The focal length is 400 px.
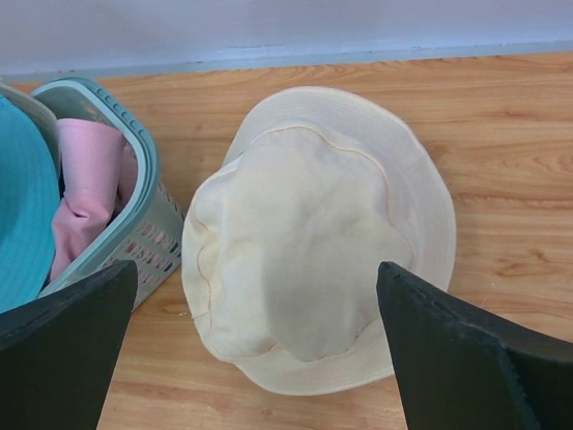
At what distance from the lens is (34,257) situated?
1.012ft

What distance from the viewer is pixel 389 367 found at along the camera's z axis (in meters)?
0.344

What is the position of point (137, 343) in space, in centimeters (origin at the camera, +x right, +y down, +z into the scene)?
(-17.3, 14.9, 45.6)

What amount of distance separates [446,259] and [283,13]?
1.240 feet

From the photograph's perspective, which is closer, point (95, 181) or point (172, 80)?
point (95, 181)

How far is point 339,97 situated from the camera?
0.354m

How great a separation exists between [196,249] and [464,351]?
220 mm

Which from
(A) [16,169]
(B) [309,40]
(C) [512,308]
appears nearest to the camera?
(A) [16,169]

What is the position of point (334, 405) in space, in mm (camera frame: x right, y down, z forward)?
(47, 190, 400)

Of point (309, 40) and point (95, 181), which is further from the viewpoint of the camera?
point (309, 40)

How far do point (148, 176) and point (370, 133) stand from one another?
18.7 cm

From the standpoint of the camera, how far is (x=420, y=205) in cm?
32.4

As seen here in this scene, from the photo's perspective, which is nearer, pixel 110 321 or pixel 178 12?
pixel 110 321

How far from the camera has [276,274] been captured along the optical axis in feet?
0.720

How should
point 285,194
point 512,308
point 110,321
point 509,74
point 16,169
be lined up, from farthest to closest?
point 509,74, point 512,308, point 16,169, point 285,194, point 110,321

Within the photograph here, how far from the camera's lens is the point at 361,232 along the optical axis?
219 millimetres

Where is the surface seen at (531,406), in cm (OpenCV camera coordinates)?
(3.8, 3.0, 6.3)

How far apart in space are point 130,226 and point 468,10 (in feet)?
1.544

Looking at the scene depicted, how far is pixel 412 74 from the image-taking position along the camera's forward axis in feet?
1.738

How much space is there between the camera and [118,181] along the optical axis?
0.352m

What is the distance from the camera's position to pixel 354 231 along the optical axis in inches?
8.59

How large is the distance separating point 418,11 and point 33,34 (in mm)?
554

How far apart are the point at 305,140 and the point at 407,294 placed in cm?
13.6
